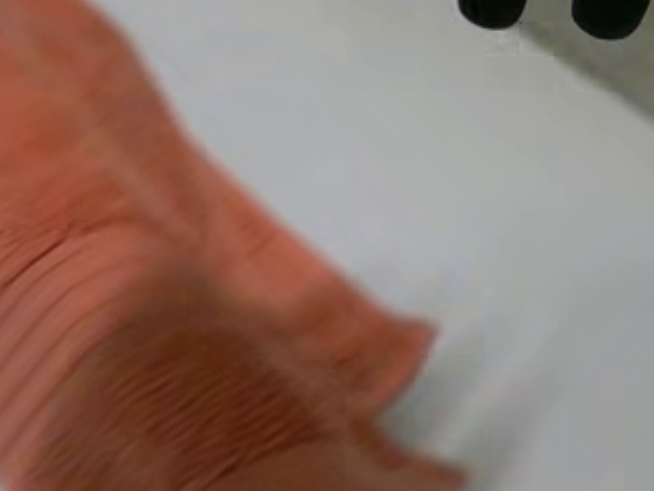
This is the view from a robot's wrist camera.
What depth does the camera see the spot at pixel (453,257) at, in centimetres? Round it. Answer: 37cm
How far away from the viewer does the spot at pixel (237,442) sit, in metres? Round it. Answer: 0.17m
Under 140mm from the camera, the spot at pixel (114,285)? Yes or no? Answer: No
